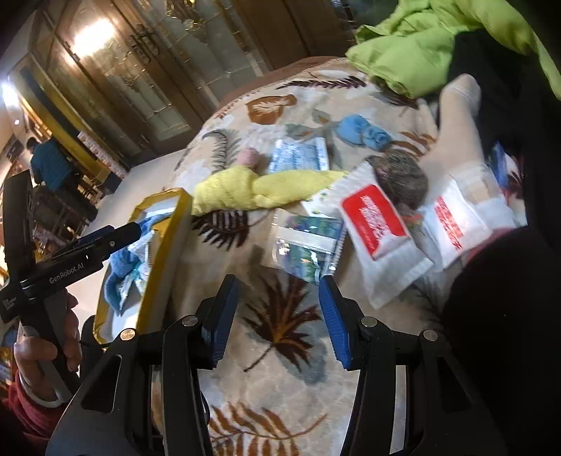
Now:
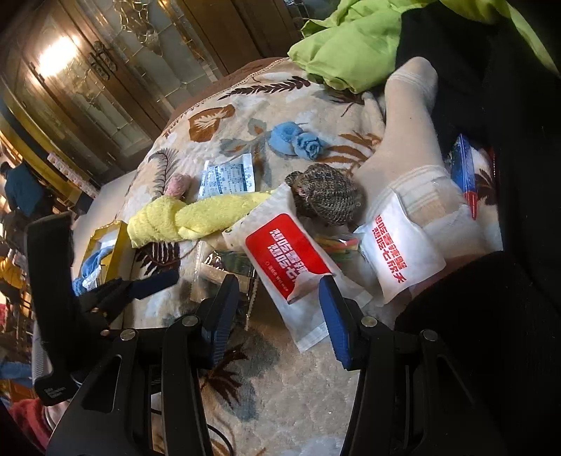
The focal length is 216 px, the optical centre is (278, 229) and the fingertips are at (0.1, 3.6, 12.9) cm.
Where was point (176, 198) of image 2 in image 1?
[250, 169]
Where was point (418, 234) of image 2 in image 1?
[471, 210]
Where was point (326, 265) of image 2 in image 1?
[404, 230]
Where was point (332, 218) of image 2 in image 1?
[404, 194]
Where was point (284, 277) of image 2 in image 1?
[371, 236]
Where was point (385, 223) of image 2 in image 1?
[445, 202]
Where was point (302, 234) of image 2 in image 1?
[387, 202]
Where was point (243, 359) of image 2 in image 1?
[316, 319]
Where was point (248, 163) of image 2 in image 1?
[321, 145]
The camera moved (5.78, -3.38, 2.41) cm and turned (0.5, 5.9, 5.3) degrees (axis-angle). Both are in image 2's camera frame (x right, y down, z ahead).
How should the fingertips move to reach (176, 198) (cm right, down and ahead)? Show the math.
In image 1: (250, 169)
Lens distortion: too large to triangulate
Estimated depth ≈ 26.0 cm
Right of the camera ≈ -13.5 cm
Down from the camera ≈ -4.1 cm
From the fingertips = (right, down, depth) - fingertips = (-13.5, -4.1, 26.0) - (0.1, 3.6, 12.9) = (-13.6, -7.7, 13.1) cm
Between the fingers? no
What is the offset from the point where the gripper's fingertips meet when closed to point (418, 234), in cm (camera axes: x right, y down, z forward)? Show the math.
In image 1: (471, 210)
Lens distortion: too large to triangulate
Estimated depth ≈ 12.6 cm
Right of the camera ≈ 9.6 cm
Down from the camera ≈ 0.3 cm
From the fingertips = (right, down, depth) - fingertips = (9.6, 0.3, 12.6) - (0.1, 3.6, 12.9) = (9.5, -3.3, -0.3) cm
Between the fingers? no
